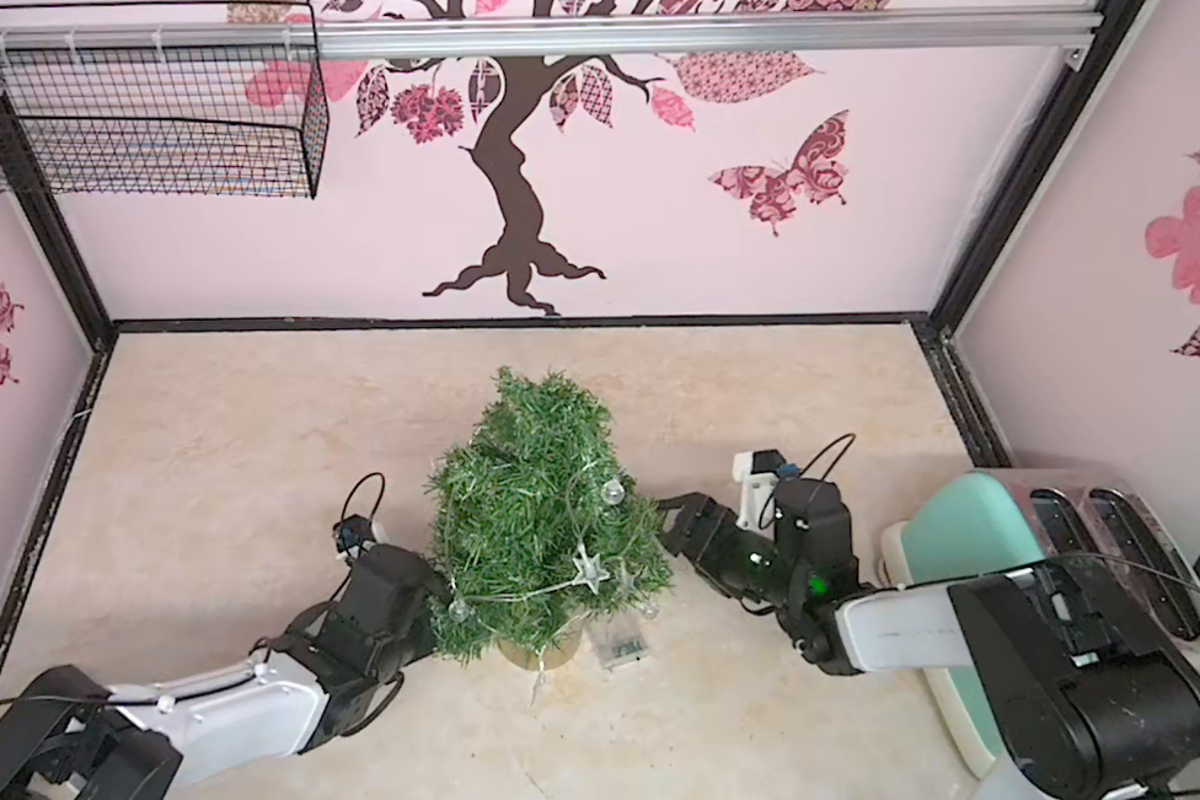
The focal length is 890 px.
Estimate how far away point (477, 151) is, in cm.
109.3
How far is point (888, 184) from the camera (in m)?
1.159
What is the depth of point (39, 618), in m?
0.964
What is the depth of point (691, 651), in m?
0.933
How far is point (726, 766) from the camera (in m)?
0.861
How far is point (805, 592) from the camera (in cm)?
76.9
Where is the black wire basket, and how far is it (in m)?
(251, 123), 0.817 m
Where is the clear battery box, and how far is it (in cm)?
(623, 643), 93.0 cm
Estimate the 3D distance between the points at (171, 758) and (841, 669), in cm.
51.9
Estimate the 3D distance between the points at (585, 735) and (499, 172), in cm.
66.9
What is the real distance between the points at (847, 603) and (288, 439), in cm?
68.1
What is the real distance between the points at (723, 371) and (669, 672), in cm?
44.1
